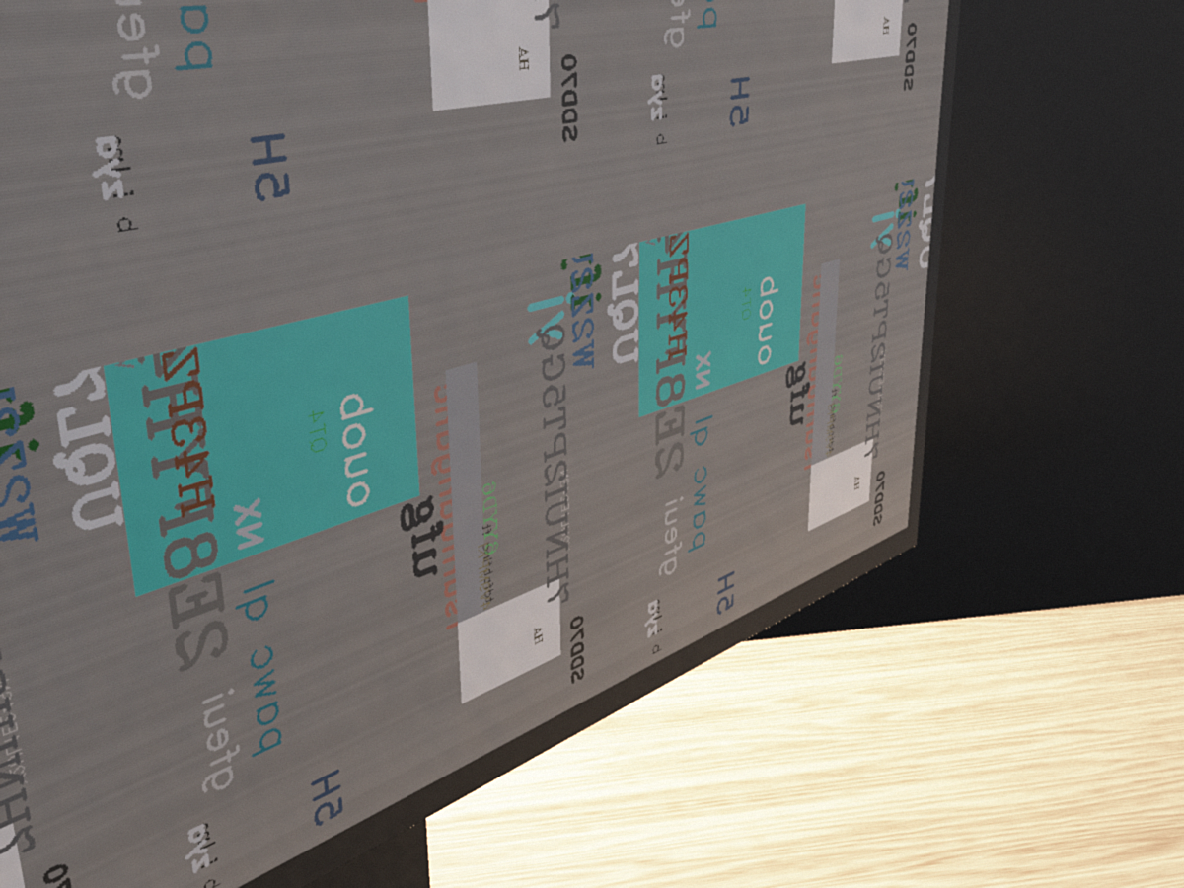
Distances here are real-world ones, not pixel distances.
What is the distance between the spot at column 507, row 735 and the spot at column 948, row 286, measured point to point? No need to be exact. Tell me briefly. Approximately 26 inches.
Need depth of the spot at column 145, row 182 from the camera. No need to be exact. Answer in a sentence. The spot at column 145, row 182 sits about 11 inches away.
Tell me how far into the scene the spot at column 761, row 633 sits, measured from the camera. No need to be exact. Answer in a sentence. It's roughly 41 inches from the lens.
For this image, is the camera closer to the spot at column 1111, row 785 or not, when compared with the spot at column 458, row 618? No
